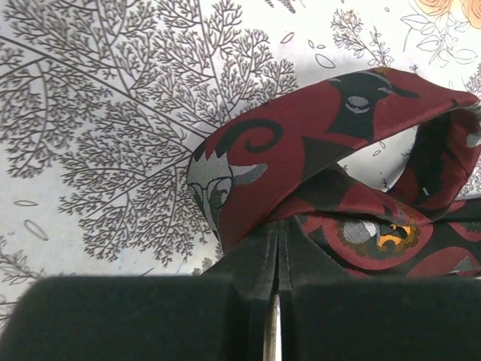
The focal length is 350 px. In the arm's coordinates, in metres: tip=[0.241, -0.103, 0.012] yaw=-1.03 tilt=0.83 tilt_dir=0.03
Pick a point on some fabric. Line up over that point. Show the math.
Fabric: at (265, 173)
Spot straight below the gripper: (271, 208)
Offset right in the picture: about -0.018 m
Offset up in the picture: about 0.022 m
Picture right, in the arm's axes = (cos(yaw), sin(yaw)) = (cos(-1.03), sin(-1.03)) = (0.515, -0.857)
Picture up, in the arm's axes = (-sin(yaw), cos(yaw)) = (0.857, 0.515)
Move = offset right * picture right + offset up * picture up = -0.018 * (0.515, -0.857) + 0.022 * (0.857, 0.515) = (0.010, 0.027) m
New position = tip + move = (0.241, -0.103) + (0.010, 0.027) = (0.251, -0.076) m
Length of the move = sqrt(0.010^2 + 0.027^2) = 0.029 m
Lined up before moving (within 0.02 m)? 0.029 >= 0.02, so no
